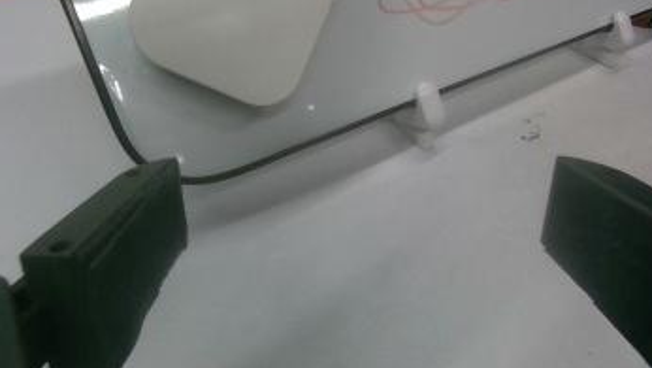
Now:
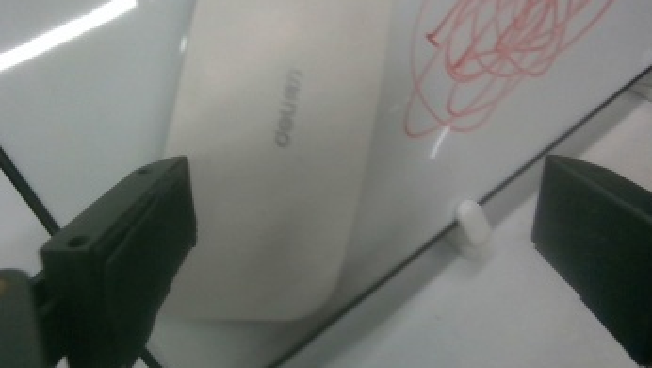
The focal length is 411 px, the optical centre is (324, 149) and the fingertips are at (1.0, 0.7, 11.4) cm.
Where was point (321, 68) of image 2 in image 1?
out of view
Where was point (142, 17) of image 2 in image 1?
out of view
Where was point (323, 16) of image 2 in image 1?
out of view
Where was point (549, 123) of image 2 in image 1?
[508, 43]
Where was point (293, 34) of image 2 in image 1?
out of view
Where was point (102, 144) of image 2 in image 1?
out of view
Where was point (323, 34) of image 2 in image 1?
out of view
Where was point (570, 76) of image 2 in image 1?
[531, 9]
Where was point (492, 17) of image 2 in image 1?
out of view
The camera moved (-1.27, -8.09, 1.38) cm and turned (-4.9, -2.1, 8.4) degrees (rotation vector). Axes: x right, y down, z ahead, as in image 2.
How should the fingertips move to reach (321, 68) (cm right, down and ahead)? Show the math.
In image 1: out of view, so can't triangulate
Depth: about 14.3 cm
Right of the camera = (x - centre x) * depth / focal length = (321 - 324) * 14.3 / 411 = -0.1 cm
Down from the camera = (y - centre y) * depth / focal length = (68 - 149) * 14.3 / 411 = -2.8 cm
From the fingertips = (right, down, depth) - fingertips = (-0.1, -2.8, 14.3) - (1.0, 0.7, 11.4) = (-1.1, -3.5, 2.9) cm
Would the fingertips close on that exact spot? no
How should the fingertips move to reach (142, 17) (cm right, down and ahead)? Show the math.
In image 1: out of view, so can't triangulate
Depth: about 13.0 cm
Right of the camera = (x - centre x) * depth / focal length = (142 - 324) * 13.0 / 411 = -5.8 cm
Down from the camera = (y - centre y) * depth / focal length = (17 - 149) * 13.0 / 411 = -4.2 cm
From the fingertips = (right, down, depth) - fingertips = (-5.8, -4.2, 13.0) - (1.0, 0.7, 11.4) = (-6.8, -4.9, 1.6) cm
Would the fingertips close on that exact spot? no
